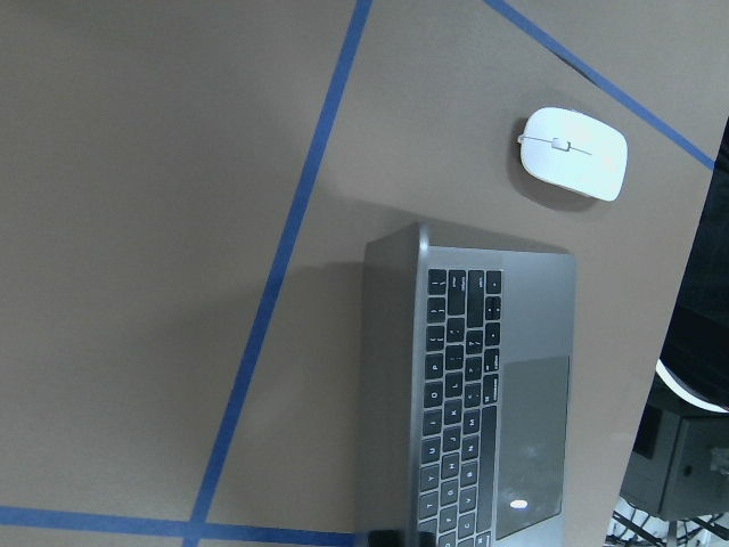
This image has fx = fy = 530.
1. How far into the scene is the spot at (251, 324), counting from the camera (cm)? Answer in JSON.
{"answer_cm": 32.6}
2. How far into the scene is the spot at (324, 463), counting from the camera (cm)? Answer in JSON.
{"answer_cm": 35.9}
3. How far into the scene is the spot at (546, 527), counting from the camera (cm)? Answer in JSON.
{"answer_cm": 43.0}
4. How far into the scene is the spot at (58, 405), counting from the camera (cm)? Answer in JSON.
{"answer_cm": 28.2}
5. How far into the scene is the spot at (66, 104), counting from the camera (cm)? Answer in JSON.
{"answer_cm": 26.8}
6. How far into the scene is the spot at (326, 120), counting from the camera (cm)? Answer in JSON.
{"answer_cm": 33.4}
